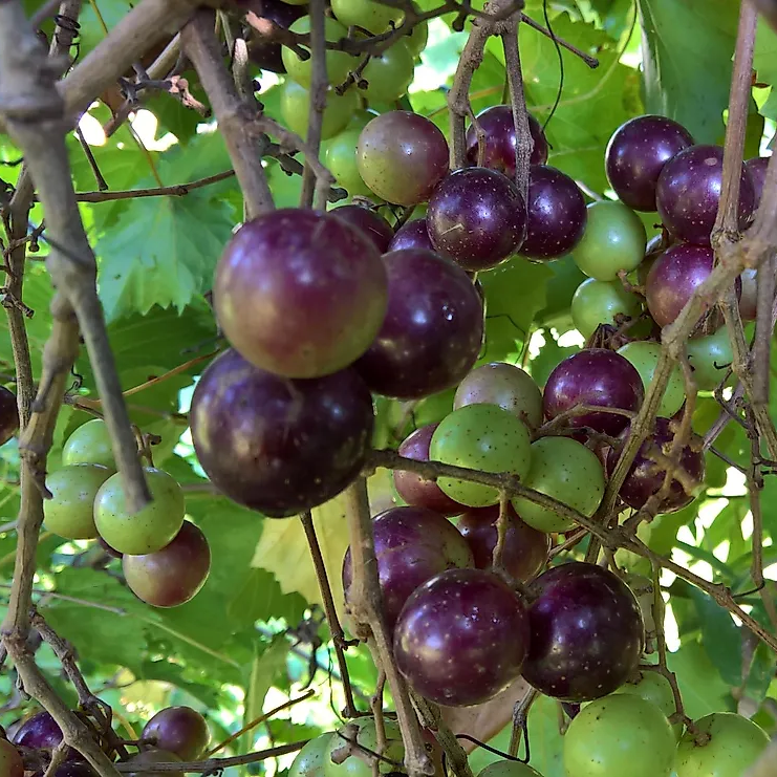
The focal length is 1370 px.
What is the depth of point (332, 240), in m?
0.177
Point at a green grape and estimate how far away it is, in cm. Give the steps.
Position in the image: (480, 449)
Edge pixels: (443, 491), (513, 414)
Apparent span = √((513 − 443)² + (491 − 414)²) = 104 px
Real span ≈ 2.1 cm
Distance = focal length × real span / apparent span = 1370 × 2.1 / 104 = 27.7 cm
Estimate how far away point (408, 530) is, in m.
0.267
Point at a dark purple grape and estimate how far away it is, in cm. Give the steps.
Position in the image: (279, 434)
Edge pixels: (192, 422), (368, 446)
Apparent span = √((368 − 192)² + (446 − 422)²) = 178 px
Real span ≈ 2.5 cm
Distance = focal length × real span / apparent span = 1370 × 2.5 / 178 = 19.2 cm
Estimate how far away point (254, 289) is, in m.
0.175
